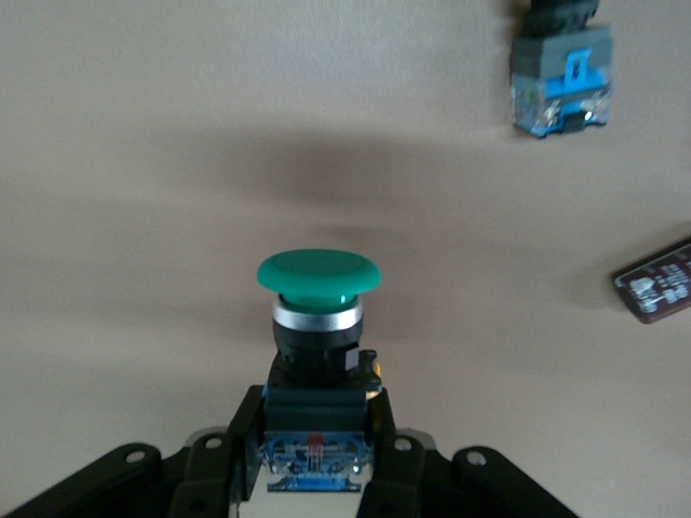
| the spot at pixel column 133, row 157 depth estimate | 21.5 cm |
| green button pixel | column 319, row 275 |
